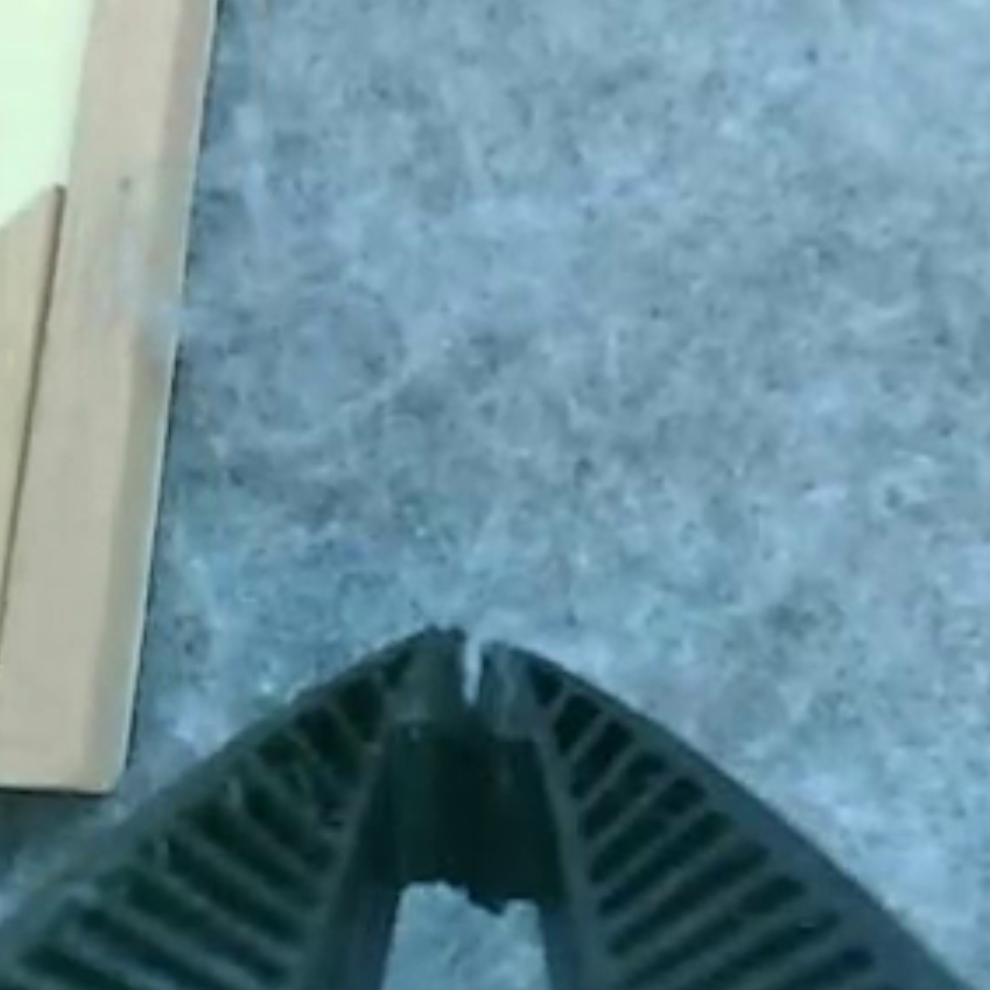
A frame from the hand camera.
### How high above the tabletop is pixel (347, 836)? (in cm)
4.3 cm

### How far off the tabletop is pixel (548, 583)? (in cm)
0.0 cm

